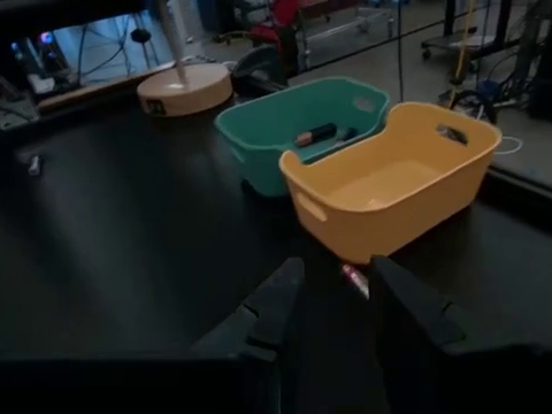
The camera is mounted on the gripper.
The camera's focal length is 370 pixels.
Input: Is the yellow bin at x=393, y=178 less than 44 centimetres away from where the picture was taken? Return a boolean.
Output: True
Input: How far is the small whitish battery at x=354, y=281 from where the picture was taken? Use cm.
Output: About 24.8 centimetres.
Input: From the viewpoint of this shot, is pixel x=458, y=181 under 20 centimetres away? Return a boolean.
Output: False
